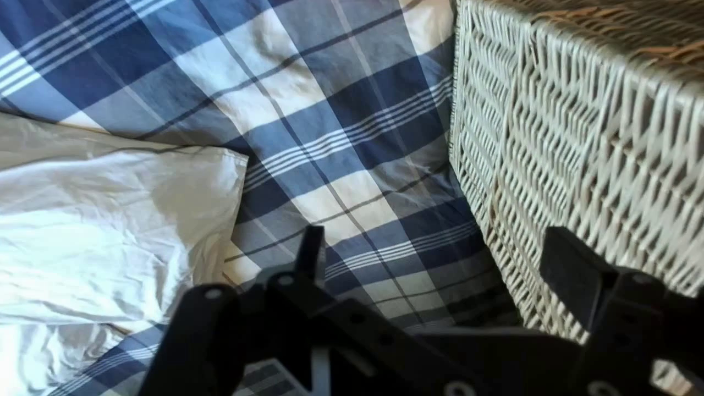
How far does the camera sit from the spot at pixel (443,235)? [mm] The spot at pixel (443,235) sits about 858 millimeters away.
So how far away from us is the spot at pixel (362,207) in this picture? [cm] 79.9 centimeters.
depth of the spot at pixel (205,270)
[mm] Depth: 787 millimeters.
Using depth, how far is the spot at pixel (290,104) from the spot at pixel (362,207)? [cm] approx 26.0 centimeters
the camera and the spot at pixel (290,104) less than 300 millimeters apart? Nope.
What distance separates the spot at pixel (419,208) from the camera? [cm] About 81.8 centimeters from the camera.
